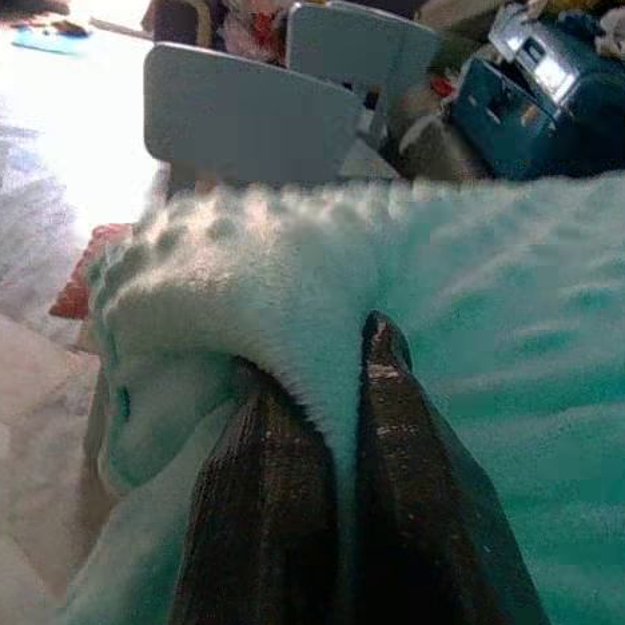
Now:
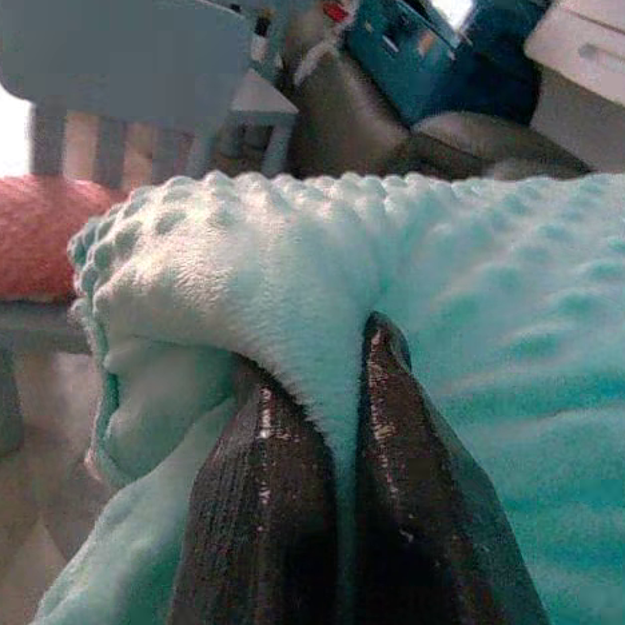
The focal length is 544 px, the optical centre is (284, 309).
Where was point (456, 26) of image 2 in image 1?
[557, 99]
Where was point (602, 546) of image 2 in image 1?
moved
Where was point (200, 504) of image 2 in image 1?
on the gripper
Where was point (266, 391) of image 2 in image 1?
on the gripper
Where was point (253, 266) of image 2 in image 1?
moved
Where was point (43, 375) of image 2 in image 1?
hidden
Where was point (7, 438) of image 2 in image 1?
hidden
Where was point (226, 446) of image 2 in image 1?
on the gripper
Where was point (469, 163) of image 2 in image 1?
hidden
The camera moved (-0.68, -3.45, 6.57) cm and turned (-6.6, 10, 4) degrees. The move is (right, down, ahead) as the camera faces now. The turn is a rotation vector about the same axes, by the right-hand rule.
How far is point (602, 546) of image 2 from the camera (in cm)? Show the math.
In image 1: it moved, so can't triangulate
Depth ~ 8.4 cm
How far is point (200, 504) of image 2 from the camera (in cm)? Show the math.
In image 1: it moves with the camera, so can't triangulate
Depth ~ 6.4 cm
